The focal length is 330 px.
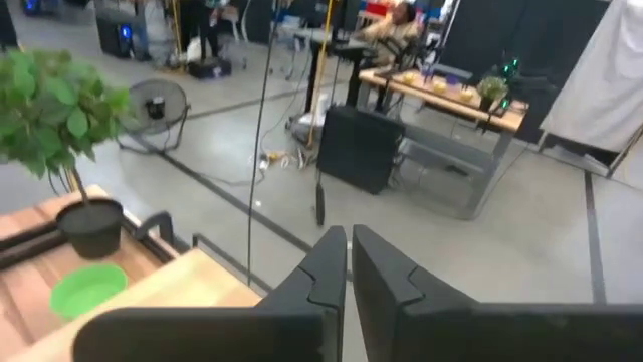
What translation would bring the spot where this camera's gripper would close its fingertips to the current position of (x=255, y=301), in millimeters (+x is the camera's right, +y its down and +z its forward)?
(-111, 169, 409)

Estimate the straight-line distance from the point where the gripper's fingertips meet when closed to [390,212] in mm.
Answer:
2432

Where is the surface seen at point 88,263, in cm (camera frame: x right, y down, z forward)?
(-49.1, 17.1, 68.8)

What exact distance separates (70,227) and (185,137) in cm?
242.5

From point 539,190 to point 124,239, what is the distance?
3586mm

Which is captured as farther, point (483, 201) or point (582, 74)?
point (582, 74)

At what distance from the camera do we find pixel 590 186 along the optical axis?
3469mm

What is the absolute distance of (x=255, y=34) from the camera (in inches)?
192.97

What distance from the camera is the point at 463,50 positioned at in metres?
3.682

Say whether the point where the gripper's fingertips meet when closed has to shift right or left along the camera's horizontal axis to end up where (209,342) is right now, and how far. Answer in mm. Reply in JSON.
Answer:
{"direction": "left", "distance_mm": 23}

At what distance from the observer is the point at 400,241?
7.215ft

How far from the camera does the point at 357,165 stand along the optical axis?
262.5 cm

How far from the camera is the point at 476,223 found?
2.527 m

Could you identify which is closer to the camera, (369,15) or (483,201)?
(483,201)

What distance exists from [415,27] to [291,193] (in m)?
2.059

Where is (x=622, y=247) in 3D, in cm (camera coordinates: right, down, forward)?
(242.2, 51.1, 257.3)

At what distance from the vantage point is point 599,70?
339.6 cm

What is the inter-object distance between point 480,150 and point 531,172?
1528mm

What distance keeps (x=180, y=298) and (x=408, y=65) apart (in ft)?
9.561

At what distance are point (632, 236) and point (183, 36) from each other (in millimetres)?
5479

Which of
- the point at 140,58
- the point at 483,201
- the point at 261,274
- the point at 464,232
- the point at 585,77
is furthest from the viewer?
the point at 140,58

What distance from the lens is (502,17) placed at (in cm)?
342.6

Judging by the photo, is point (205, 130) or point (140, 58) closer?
point (205, 130)

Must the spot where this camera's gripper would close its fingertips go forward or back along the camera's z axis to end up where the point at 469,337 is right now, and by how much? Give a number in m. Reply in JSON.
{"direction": "back", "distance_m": 0.069}

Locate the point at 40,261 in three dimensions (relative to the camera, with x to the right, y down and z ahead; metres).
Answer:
(-0.579, 0.163, 0.671)

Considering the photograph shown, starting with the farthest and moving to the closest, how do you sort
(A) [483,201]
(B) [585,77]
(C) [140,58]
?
(C) [140,58] → (B) [585,77] → (A) [483,201]

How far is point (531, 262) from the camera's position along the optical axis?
2.235m
